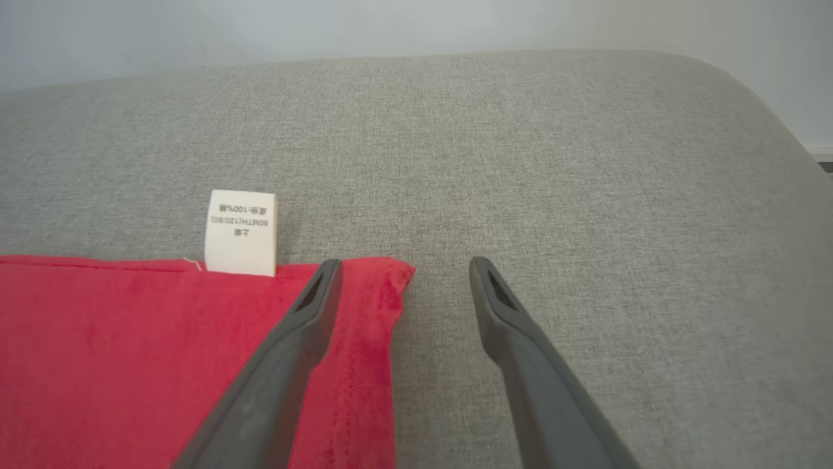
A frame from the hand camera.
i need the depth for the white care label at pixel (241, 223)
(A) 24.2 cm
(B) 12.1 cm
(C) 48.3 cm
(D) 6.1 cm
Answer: B
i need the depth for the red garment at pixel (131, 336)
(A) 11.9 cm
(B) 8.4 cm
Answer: A
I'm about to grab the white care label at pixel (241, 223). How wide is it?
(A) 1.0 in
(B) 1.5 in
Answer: A
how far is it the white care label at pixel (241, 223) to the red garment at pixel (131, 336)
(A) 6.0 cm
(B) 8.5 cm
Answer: A
